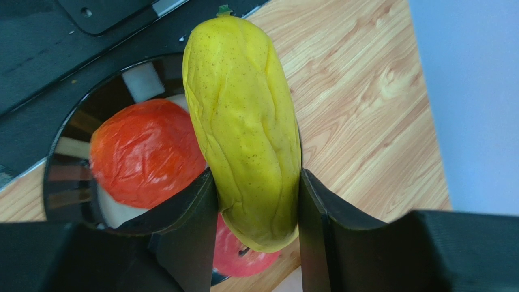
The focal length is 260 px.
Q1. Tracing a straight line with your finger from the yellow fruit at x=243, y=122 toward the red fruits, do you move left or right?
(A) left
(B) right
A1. A

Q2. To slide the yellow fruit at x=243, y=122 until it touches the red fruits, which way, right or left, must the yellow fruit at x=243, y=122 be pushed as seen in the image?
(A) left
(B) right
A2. A

